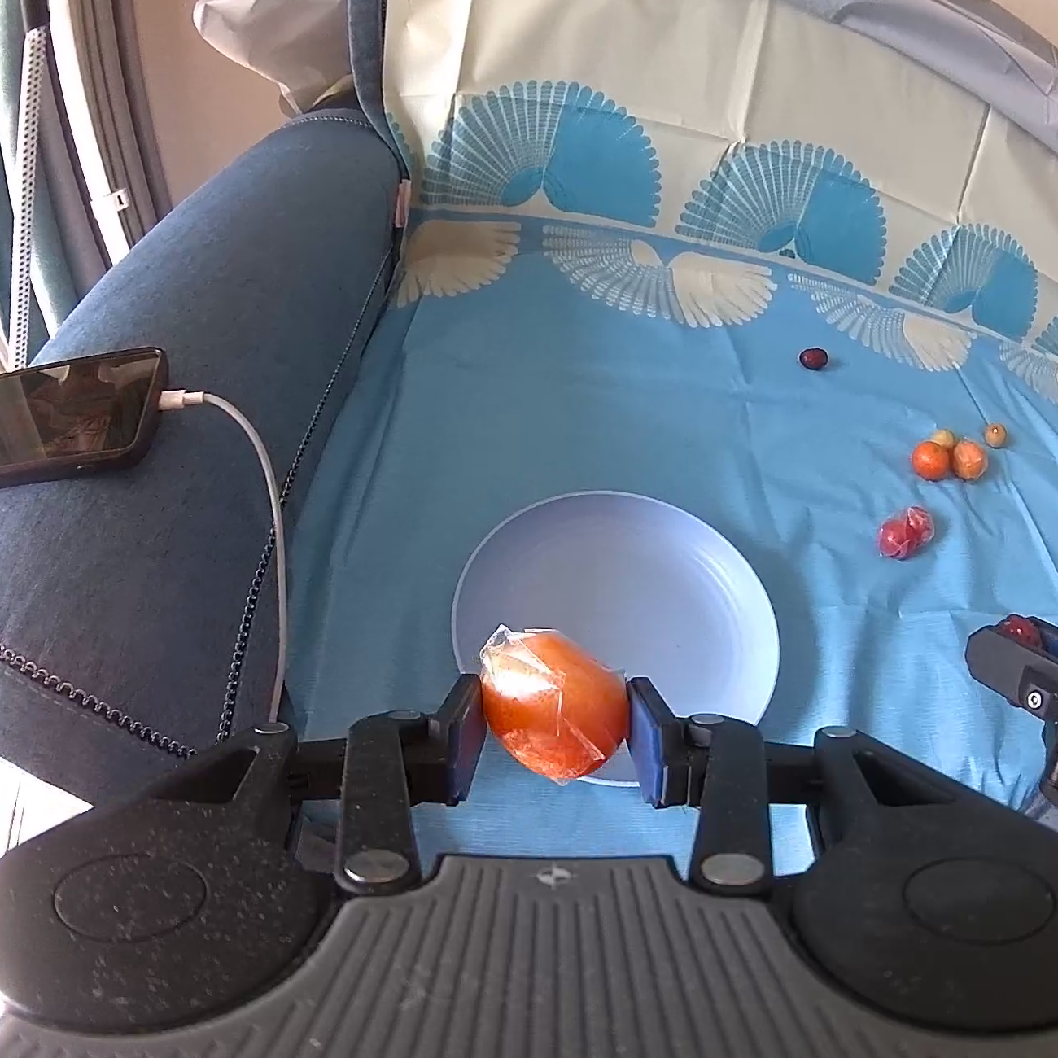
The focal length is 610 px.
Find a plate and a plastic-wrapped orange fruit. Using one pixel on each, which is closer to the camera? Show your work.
Plate: at (632, 578), depth: about 39.1 cm
Plastic-wrapped orange fruit: at (560, 710), depth: about 13.2 cm
Compare the depths: 13.2 < 39.1
Answer: plastic-wrapped orange fruit
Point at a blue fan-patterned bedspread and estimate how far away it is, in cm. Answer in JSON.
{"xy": [537, 358], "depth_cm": 52.1}
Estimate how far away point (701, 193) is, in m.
0.588
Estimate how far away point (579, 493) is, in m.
0.401
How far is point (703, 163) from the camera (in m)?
0.563
